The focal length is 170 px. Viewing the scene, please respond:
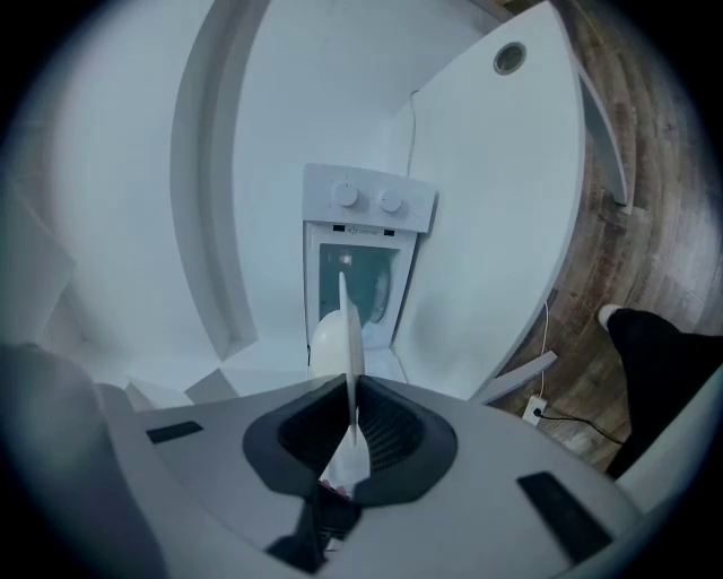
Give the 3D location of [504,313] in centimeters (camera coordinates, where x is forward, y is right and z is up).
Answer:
(17.9, 18.2, -3.1)

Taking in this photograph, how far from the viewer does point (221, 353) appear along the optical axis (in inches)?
25.23

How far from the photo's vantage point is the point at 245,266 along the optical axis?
0.612 meters

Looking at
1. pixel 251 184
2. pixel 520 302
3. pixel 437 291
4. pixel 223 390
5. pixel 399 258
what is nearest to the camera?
pixel 520 302

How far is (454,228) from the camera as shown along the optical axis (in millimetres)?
269

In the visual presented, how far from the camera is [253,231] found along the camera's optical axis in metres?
0.560

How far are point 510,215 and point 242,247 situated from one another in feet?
2.531

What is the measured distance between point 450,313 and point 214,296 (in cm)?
86.9

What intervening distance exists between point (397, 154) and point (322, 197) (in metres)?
0.406

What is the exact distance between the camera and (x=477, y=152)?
0.643ft

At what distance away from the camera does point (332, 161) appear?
1.651ft

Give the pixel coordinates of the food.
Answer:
(327,346)

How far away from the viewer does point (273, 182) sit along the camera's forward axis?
499mm

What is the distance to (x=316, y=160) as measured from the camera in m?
0.492

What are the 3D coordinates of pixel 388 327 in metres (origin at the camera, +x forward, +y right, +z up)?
(0.476, 0.076, -0.108)

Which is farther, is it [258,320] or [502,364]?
[258,320]

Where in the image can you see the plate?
(351,321)

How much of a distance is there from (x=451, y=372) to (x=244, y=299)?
800 millimetres

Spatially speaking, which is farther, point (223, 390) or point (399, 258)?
point (223, 390)
